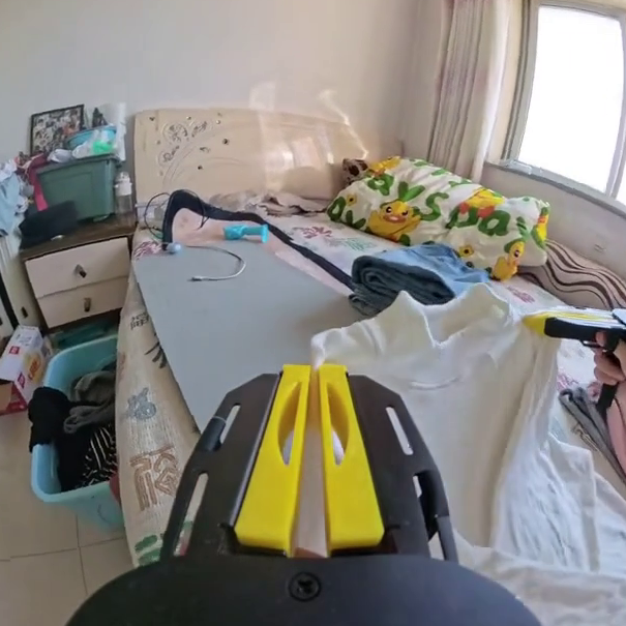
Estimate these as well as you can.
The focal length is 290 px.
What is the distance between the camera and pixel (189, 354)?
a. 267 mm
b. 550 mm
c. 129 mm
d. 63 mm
b
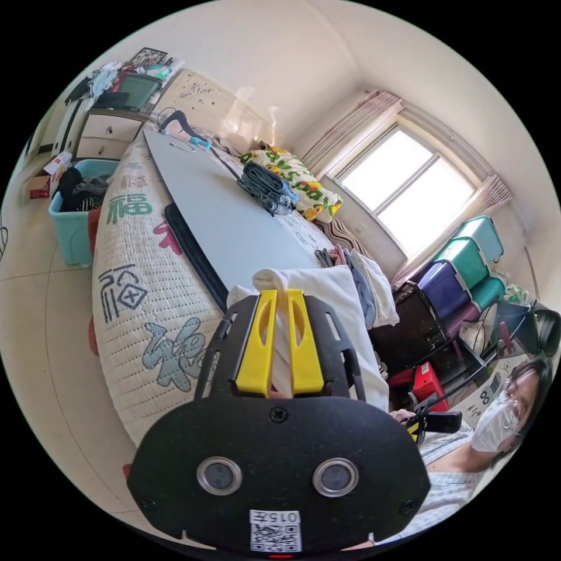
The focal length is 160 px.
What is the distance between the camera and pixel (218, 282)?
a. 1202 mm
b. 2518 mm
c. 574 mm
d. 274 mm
d
